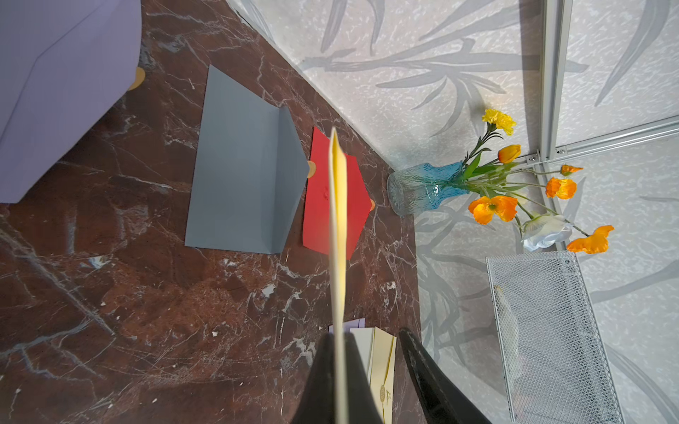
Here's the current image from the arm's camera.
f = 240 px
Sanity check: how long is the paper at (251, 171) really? Approximately 21.9cm.
